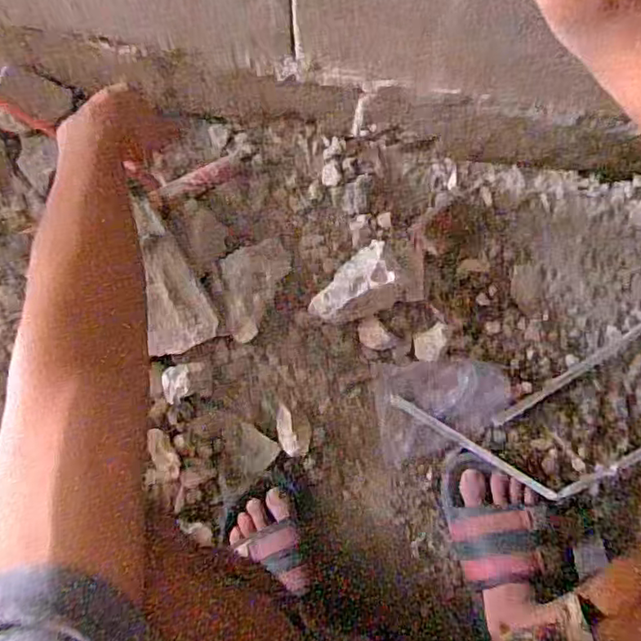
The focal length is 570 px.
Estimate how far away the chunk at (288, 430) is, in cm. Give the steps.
Opposite edges: (279, 403), (293, 457)
True size: about 6.2 cm
Size in the image = sqrt((293 - 279)^2 + (457 - 403)^2) = 56 px
Distance from the camera = focal length * true size / size in the image = 570 * 6.2 / 56 = 63.1 cm
